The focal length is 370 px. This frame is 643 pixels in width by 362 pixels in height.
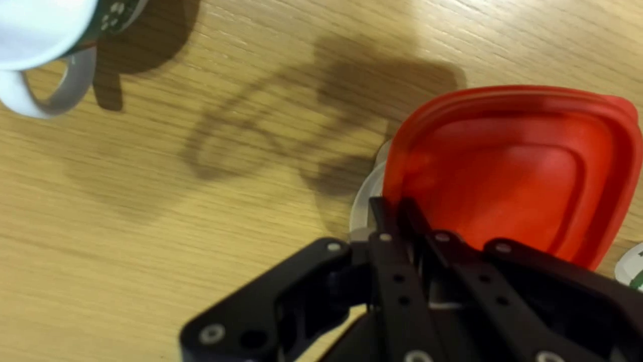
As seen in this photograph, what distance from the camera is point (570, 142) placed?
0.16m

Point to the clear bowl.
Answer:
(364, 206)

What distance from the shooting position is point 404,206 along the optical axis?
0.515ft

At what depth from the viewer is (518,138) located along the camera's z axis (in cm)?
15.9

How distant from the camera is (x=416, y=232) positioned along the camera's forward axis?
13.6 centimetres

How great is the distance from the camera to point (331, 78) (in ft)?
0.83

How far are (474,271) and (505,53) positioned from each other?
0.640 ft

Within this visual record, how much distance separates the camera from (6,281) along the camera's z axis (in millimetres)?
348

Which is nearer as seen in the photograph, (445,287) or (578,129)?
(445,287)

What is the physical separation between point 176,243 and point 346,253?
0.25m

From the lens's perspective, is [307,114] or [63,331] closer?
[307,114]

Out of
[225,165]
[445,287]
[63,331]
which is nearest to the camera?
[445,287]

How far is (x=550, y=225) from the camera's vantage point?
7.22 inches

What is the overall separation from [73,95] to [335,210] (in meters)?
0.20

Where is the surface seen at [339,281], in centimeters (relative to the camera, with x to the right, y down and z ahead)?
(0.5, 3.2, 12.0)

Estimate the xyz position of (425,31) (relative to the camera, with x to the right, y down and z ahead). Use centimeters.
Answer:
(6.5, -9.7, 23.6)

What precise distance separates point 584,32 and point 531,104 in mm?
137

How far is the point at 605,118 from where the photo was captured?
0.499 feet
